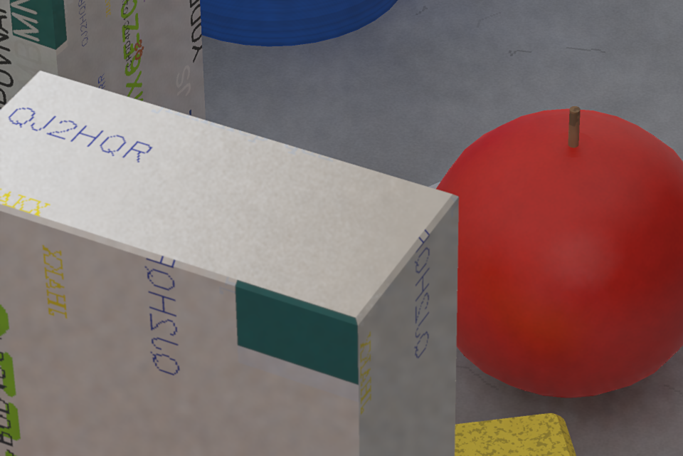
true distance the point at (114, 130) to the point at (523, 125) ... 20.9 centimetres
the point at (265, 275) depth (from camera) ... 49.9 centimetres
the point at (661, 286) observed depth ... 70.4 centimetres
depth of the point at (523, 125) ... 72.2 centimetres
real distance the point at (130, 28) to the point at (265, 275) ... 26.6 centimetres
